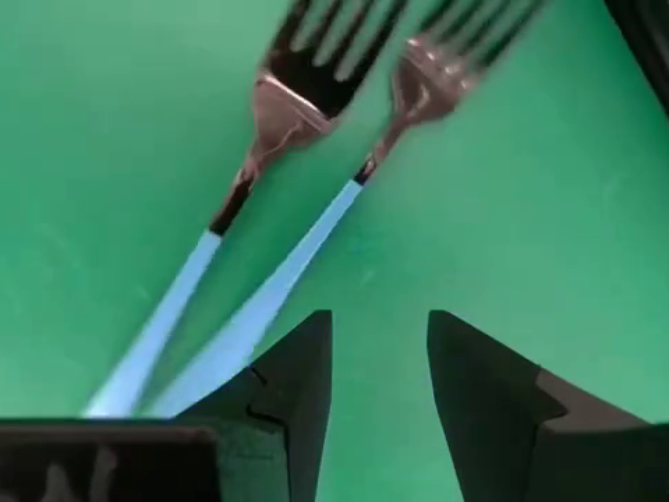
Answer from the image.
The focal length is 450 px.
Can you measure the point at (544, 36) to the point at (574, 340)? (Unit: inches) approx. 3.7 in
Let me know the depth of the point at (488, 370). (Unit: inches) approx. 2.9 in
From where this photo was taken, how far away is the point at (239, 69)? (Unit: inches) approx. 4.8 in
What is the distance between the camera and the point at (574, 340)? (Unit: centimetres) approx. 14.6 cm
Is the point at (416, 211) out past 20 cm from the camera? no
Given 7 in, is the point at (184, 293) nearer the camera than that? yes
